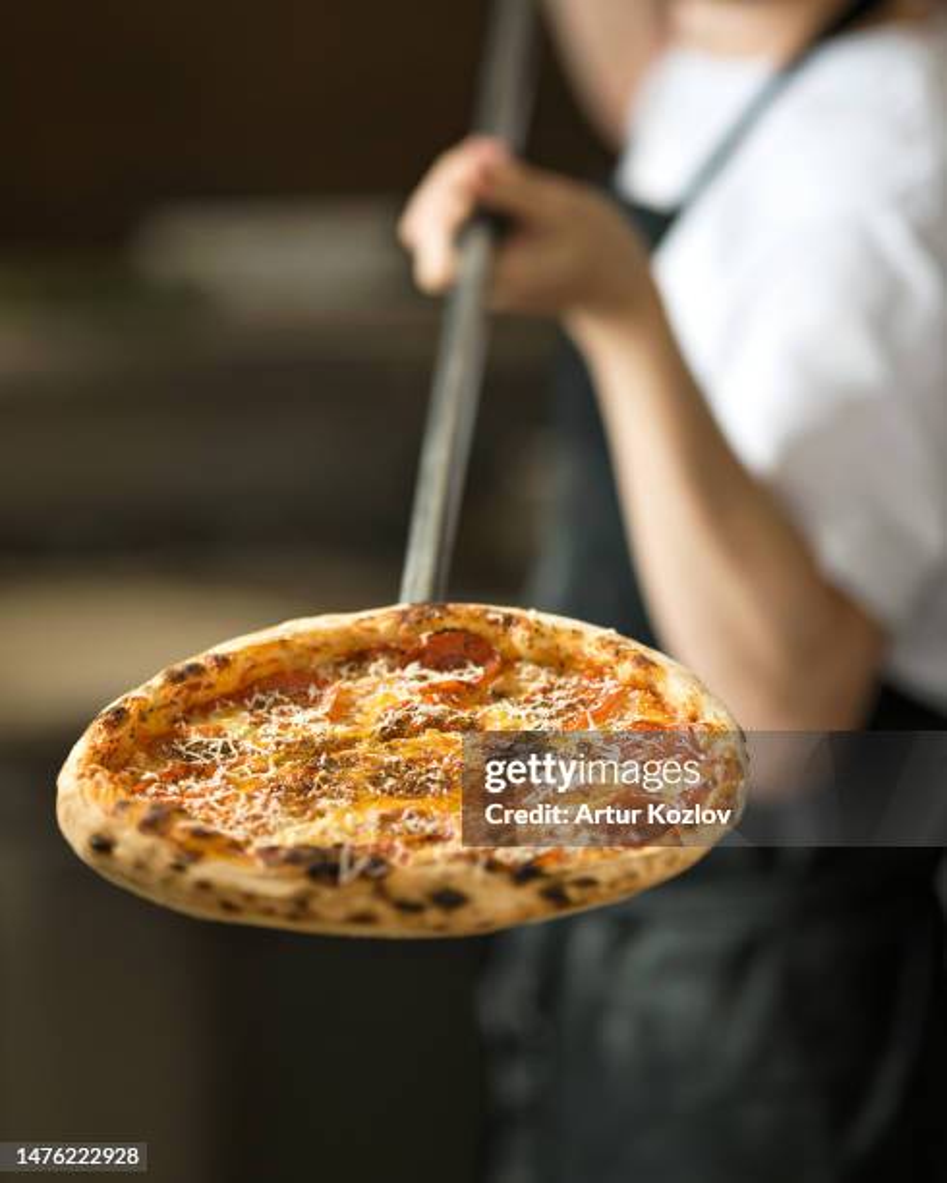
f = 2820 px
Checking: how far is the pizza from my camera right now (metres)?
It's 1.25 meters away.
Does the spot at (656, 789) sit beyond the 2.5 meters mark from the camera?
no
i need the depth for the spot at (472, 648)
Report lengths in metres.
1.31 meters from the camera.
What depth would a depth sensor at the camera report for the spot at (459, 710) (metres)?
The spot at (459, 710) sits about 1.30 meters away.
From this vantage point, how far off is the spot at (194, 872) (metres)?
Maybe 1.20 meters.
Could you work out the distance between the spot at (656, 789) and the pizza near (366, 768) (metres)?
0.13 meters
